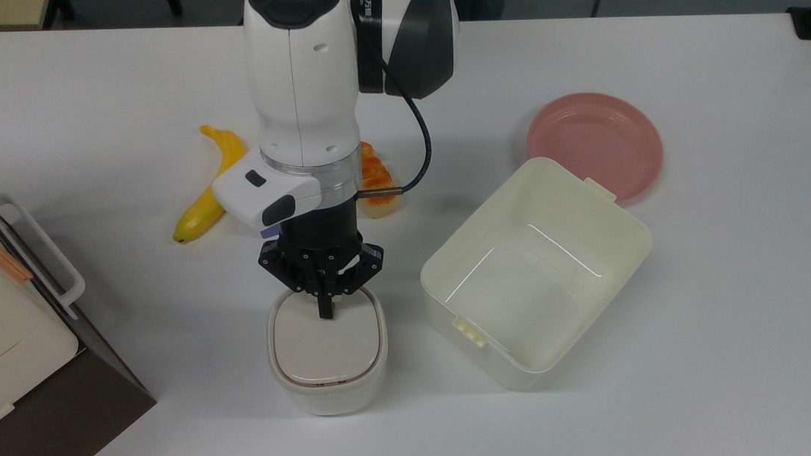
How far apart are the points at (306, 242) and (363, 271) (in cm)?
8.0
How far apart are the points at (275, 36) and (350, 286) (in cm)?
28.8
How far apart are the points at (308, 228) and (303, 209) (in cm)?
3.7
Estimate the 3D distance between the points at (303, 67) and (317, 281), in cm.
25.7
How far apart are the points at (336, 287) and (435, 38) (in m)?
0.274
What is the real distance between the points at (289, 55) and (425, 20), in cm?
13.7
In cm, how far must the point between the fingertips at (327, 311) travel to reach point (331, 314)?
1.5
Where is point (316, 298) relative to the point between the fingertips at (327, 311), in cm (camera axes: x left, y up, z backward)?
0.9, 1.6, 2.5
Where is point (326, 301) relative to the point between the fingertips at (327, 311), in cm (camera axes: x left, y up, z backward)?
-0.3, 1.3, 2.9
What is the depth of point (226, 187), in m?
0.559
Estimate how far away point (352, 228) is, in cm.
63.3
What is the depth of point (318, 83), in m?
0.497
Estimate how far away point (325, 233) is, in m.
0.609
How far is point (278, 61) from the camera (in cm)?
48.3
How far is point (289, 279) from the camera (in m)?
0.688
